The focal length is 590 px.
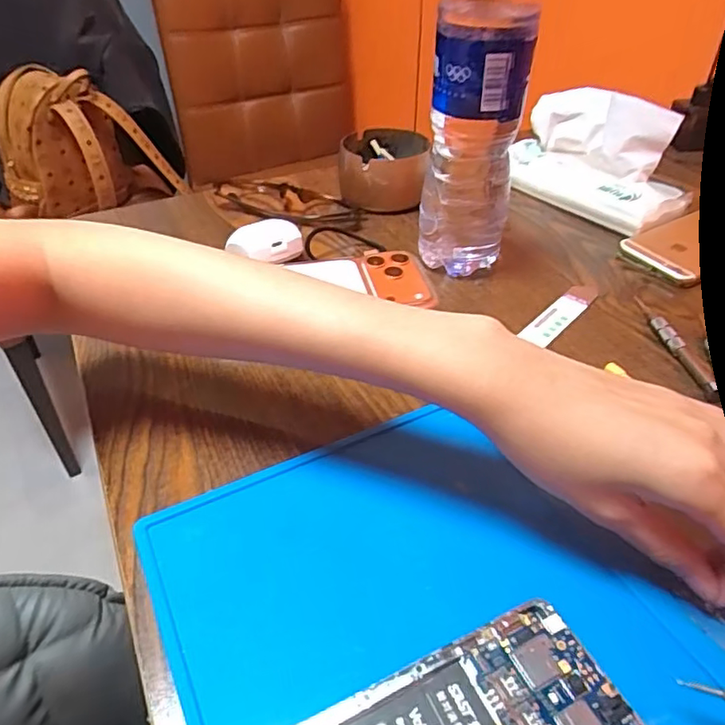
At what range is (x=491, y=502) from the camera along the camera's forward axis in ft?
0.976

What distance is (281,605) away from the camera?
256mm

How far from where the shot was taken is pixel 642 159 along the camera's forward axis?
0.515 metres

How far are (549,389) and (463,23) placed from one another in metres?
0.248

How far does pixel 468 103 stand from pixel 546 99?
248mm

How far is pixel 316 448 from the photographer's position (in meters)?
0.322

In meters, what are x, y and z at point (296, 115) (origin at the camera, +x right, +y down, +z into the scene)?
(-0.153, -0.577, 1.369)

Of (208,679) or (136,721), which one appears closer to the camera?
(208,679)

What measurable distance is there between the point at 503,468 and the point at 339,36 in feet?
4.292

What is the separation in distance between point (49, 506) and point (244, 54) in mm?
1072

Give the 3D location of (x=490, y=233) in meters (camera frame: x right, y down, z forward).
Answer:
(0.098, -0.099, 0.449)

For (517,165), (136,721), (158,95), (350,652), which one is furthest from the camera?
(158,95)

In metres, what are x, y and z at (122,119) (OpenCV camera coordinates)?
(-0.446, -0.452, 1.091)

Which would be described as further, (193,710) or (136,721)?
(136,721)

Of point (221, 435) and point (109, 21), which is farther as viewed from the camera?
point (109, 21)

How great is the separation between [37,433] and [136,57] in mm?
867

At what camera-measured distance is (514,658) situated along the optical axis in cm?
23.1

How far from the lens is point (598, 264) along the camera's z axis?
18.97 inches

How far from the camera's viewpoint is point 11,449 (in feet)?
4.507

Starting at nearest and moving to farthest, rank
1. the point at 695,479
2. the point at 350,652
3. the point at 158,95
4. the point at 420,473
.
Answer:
1. the point at 695,479
2. the point at 350,652
3. the point at 420,473
4. the point at 158,95

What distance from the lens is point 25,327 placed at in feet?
0.923

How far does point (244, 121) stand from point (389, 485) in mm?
1239

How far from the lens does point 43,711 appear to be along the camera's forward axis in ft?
1.488
